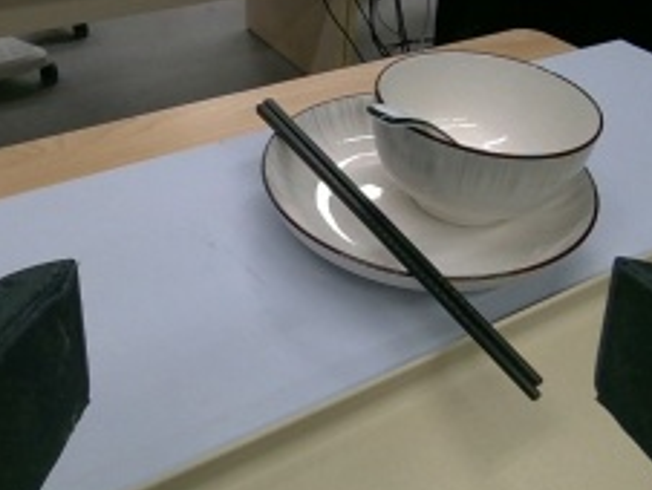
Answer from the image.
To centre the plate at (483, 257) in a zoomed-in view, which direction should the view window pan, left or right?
right
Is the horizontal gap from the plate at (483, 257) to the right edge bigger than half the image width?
no
